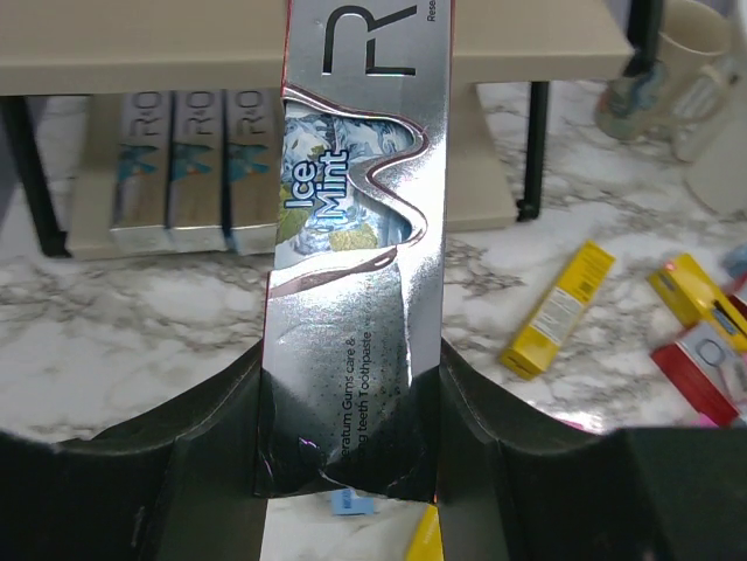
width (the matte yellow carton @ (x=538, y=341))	3.9cm.
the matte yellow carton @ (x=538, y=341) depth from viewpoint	43.3cm.
